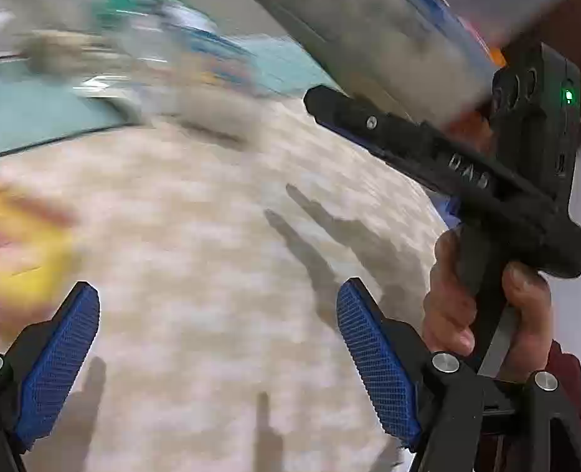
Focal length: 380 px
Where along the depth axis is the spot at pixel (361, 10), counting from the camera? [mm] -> 546 millimetres
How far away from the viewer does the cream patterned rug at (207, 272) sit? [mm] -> 213 millimetres
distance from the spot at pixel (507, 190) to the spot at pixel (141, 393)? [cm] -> 19.2 centimetres
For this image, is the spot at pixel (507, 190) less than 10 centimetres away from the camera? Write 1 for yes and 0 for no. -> 0
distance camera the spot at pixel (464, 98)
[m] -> 0.565 metres
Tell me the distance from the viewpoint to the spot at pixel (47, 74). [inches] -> 8.0 inches
